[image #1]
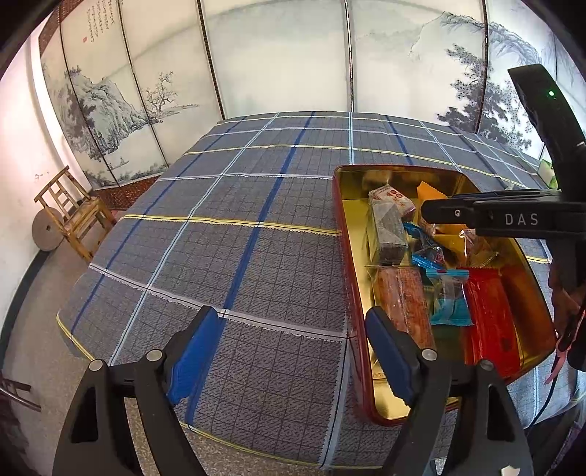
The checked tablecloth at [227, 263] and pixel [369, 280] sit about 136 millimetres from each other.
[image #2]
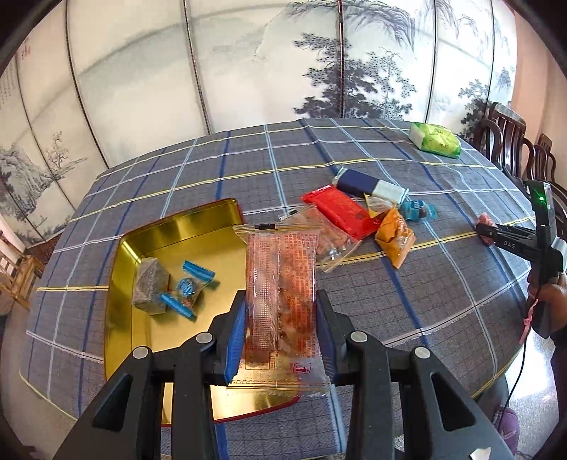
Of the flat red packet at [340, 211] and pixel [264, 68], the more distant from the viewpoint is pixel [264, 68].
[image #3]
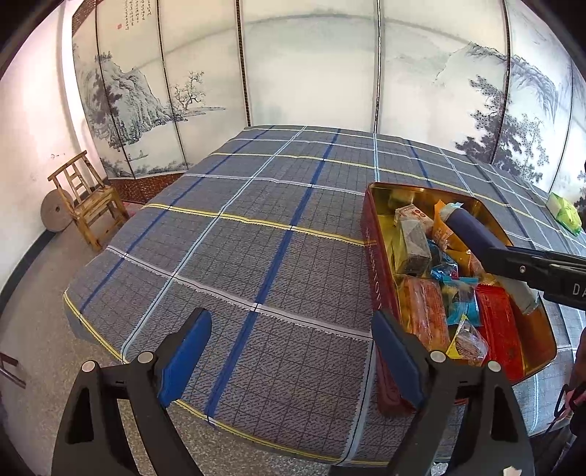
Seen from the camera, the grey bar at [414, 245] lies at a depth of 186 millimetres.
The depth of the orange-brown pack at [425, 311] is 155 millimetres.
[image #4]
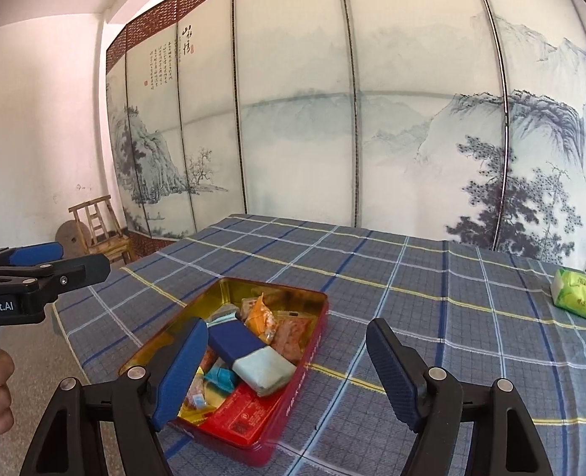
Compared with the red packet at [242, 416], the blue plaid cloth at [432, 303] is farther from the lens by 176 millimetres.
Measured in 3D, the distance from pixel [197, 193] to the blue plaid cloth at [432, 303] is 1270 millimetres.
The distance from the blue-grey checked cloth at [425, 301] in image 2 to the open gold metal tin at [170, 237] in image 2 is 334 millimetres.
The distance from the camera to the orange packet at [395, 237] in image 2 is 233 millimetres.
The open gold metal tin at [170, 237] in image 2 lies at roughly 275 millimetres from the camera.
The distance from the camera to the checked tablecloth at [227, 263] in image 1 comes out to 219 millimetres.
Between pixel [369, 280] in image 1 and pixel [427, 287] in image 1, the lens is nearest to pixel [427, 287] in image 1.
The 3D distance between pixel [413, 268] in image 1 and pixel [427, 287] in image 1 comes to 20 millimetres.
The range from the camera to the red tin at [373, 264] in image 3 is 190 millimetres.
